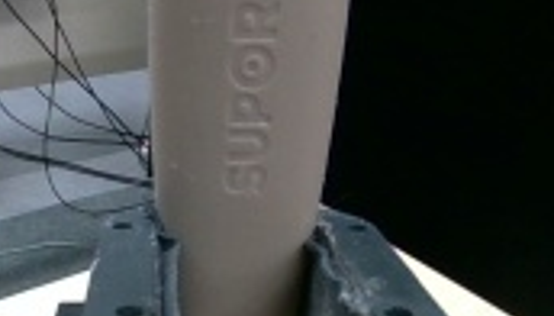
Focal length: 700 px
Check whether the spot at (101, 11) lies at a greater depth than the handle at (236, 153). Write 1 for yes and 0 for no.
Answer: 1
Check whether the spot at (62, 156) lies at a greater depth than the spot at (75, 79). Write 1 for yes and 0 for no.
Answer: 1
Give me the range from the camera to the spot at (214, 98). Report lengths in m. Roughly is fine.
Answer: 0.09 metres.
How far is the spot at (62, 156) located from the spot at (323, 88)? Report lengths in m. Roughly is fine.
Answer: 2.20 metres.
